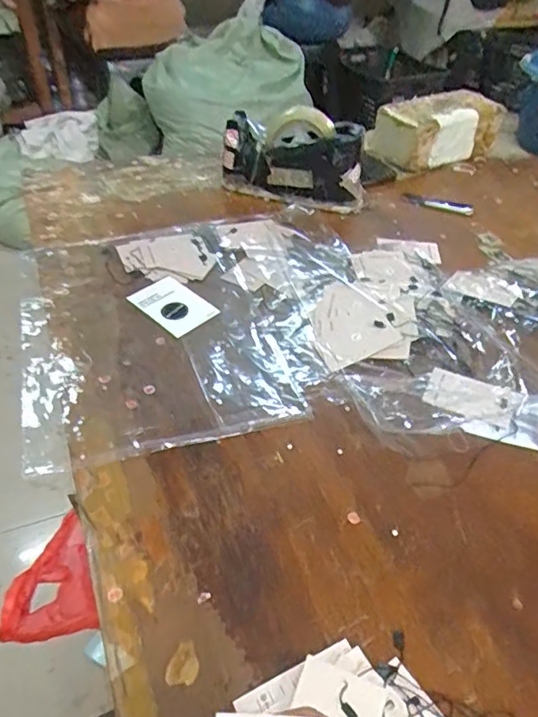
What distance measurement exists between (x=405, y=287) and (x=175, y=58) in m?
1.574

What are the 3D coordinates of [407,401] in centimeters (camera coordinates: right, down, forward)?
(13.2, 4.1, 53.1)

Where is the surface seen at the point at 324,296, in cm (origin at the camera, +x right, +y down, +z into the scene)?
(6.3, -7.0, 63.0)

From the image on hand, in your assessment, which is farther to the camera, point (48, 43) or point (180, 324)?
point (48, 43)

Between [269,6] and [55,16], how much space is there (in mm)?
822

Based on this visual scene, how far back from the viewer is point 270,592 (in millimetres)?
387

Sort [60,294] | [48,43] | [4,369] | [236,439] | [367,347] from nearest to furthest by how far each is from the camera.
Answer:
[236,439] < [367,347] < [60,294] < [4,369] < [48,43]

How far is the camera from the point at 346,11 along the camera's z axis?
7.396 feet

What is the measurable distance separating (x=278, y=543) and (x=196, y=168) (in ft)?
2.064

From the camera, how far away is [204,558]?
1.327ft

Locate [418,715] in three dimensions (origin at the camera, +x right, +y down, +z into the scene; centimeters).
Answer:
(8.7, 20.9, 32.6)

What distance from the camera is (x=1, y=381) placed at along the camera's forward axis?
1.540m

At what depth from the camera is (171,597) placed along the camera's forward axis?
1.254 ft

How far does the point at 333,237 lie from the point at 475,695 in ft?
1.773

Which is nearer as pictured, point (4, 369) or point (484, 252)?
point (484, 252)

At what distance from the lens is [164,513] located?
1.404 feet

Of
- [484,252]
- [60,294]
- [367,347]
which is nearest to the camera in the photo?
[367,347]

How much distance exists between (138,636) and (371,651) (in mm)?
152

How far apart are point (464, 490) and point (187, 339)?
1.019 feet

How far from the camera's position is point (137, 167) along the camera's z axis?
2.756ft

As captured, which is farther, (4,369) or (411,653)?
(4,369)

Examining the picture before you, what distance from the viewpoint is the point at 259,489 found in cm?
44.9

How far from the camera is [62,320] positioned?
0.607 meters
